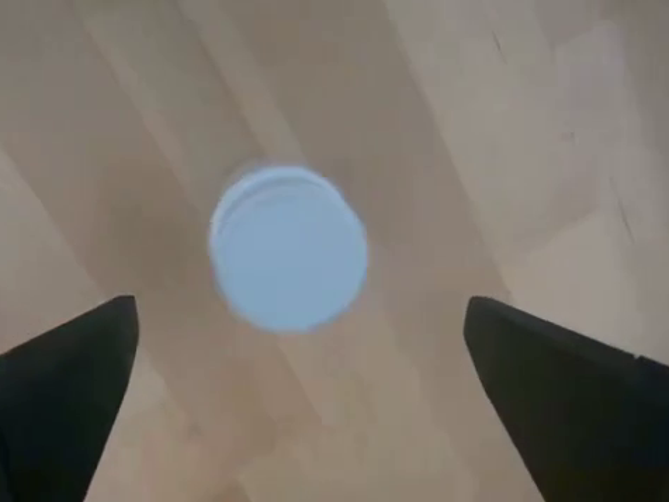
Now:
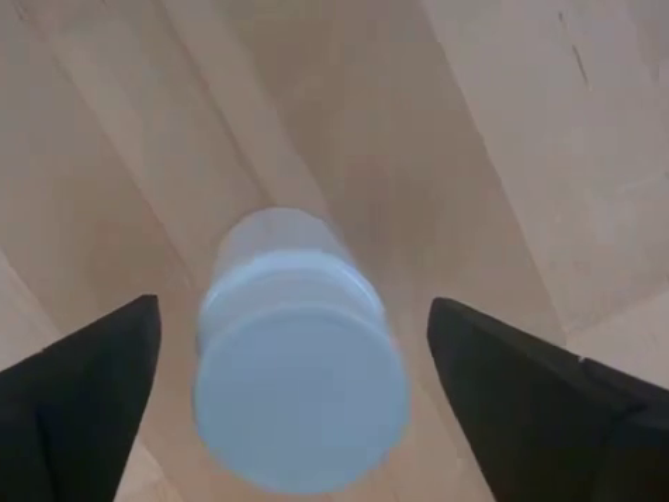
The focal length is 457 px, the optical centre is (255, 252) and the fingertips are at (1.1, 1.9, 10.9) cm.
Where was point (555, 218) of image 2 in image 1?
[485, 169]
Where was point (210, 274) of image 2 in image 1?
[214, 208]
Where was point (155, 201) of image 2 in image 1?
[171, 152]
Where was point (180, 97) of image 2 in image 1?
[193, 70]
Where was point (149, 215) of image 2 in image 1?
[166, 163]
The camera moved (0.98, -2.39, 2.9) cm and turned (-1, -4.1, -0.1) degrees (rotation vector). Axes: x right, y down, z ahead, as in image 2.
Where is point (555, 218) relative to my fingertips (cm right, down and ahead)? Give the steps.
In image 1: (485, 169)
Lens distortion: small
Corrected for the turn = (485, 169) rotated by (1, 4.1, 0.1) degrees = (529, 158)
Disparity in y = 158 − 218 = -60 px
Pixels from centre = 158 − 252 = -94 px
Depth = (focal length × move down − pixels from centre × move ahead) / disparity = (457 × (-2.39) − (-94) × 2.9) / (-60) = (-1092.23 − (-272.6)) / (-60) = -819.63 / (-60) = 13.7 cm
Right of the camera = (x − centre x) × depth / focal length = (555 − 255) × 13.7 / 457 = 9.0 cm
Down from the camera = (y − centre y) × depth / focal length = (218 − 252) × 13.7 / 457 = -1.0 cm
Offset = (right, down, depth) − fingertips = (9.0, -1.0, 13.7) − (1.1, 1.9, 10.9) = (7.9, -2.9, 2.8) cm
Between the fingers? no
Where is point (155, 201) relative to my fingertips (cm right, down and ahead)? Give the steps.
In image 1: (171, 152)
Lens distortion: small
Corrected for the turn = (171, 152) rotated by (1, 4.1, 0.1) degrees = (204, 145)
Disparity in y = 145 − 201 = -56 px
Pixels from centre = 145 − 252 = -107 px
Depth = (focal length × move down − pixels from centre × move ahead) / disparity = (457 × (-2.39) − (-107) × 2.9) / (-56) = (-1092.23 − (-310.3)) / (-56) = -781.93 / (-56) = 14.0 cm
Right of the camera = (x − centre x) × depth / focal length = (155 − 255) × 14.0 / 457 = -3.1 cm
Down from the camera = (y − centre y) × depth / focal length = (201 − 252) × 14.0 / 457 = -1.6 cm
Offset = (right, down, depth) − fingertips = (-3.1, -1.6, 14.0) − (1.1, 1.9, 10.9) = (-4.2, -3.5, 3.1) cm
Between the fingers? no
